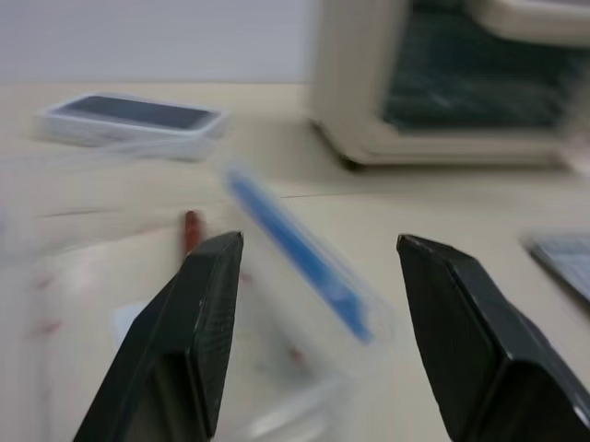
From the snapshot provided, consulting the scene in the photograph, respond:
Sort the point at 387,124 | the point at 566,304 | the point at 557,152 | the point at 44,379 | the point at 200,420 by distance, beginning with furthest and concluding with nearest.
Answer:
the point at 557,152, the point at 387,124, the point at 566,304, the point at 44,379, the point at 200,420

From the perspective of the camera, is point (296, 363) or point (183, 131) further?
point (183, 131)

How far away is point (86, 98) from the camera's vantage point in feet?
1.372

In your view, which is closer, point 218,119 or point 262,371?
point 262,371

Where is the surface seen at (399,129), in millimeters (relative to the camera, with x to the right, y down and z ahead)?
(101, -89, 333)

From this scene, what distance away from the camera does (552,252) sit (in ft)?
0.964

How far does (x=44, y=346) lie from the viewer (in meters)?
0.185

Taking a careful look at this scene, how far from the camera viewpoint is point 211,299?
69 millimetres

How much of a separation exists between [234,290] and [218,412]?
2.9 cm

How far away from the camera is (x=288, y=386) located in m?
0.177

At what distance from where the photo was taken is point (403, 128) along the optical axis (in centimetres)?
33.4

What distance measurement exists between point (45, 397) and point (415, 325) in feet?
0.554

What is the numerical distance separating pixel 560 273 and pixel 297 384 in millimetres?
228

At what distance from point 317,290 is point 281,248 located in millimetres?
39

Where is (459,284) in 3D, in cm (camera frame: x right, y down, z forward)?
(3.2, 1.1, 6.8)

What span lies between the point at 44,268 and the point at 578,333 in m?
0.339

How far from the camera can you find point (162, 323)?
0.063 m

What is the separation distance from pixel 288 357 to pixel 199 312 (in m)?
0.139

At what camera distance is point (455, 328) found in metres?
0.068

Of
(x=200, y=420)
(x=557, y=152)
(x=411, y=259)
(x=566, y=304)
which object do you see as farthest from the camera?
(x=557, y=152)

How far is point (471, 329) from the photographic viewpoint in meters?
0.063

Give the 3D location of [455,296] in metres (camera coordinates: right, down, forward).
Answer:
(0.031, 0.013, 0.068)

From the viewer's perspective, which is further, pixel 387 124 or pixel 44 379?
pixel 387 124
